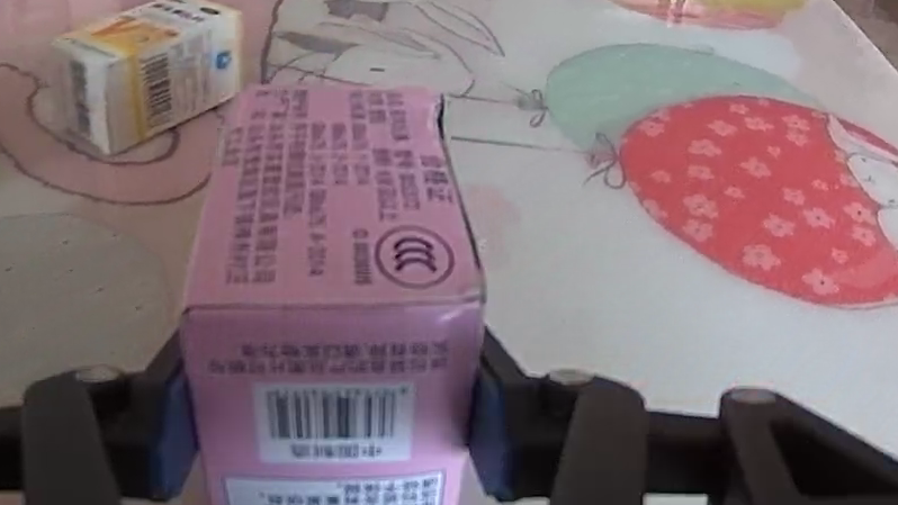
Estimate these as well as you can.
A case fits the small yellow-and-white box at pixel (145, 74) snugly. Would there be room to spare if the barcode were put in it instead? Yes.
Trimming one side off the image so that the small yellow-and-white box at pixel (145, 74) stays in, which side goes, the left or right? Right.
